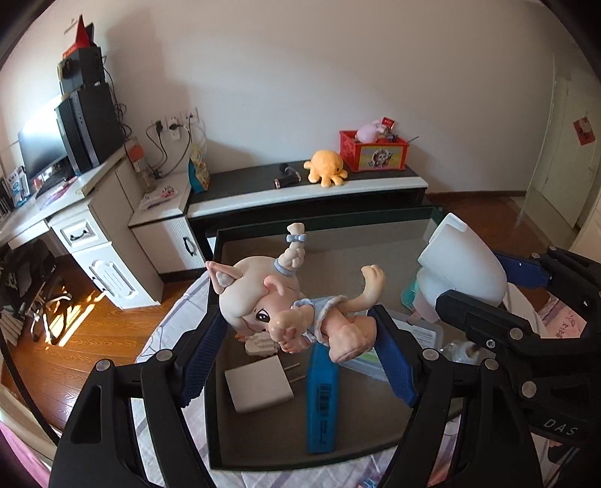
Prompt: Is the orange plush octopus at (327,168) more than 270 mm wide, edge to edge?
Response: No

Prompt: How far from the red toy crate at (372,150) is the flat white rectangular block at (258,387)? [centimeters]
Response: Around 114.2 cm

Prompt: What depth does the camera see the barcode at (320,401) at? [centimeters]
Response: Around 15.7 cm

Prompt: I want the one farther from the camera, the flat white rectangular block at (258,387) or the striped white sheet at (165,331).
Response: The striped white sheet

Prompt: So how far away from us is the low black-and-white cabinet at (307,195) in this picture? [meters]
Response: Around 0.964 m

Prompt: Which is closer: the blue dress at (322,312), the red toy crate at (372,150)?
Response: The blue dress

